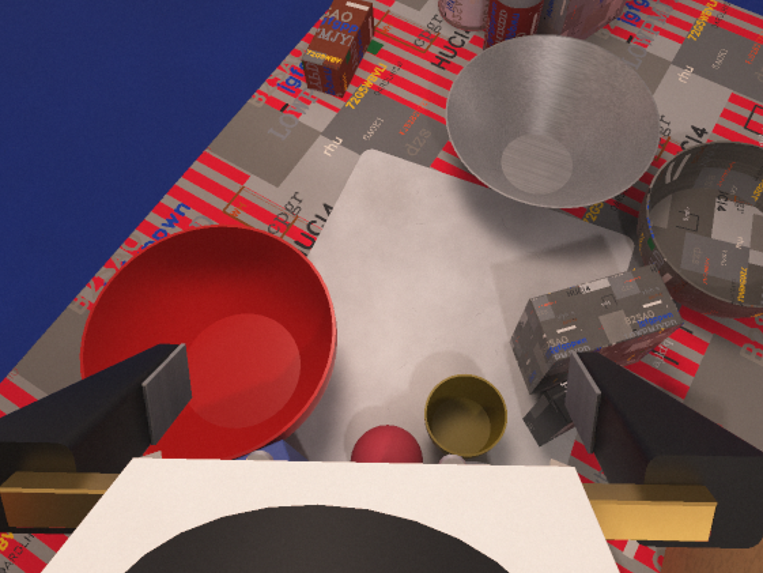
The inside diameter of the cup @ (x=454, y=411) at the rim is 52 millimetres.
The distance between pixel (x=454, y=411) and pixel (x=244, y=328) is 174 millimetres.
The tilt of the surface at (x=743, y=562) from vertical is 0°.
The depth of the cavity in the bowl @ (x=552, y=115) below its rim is 61 millimetres.
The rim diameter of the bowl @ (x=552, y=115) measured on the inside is 162 millimetres.
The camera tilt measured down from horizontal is 66°.
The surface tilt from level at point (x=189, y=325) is 47°.
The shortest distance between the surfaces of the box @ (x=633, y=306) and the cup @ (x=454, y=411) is 30 millimetres.
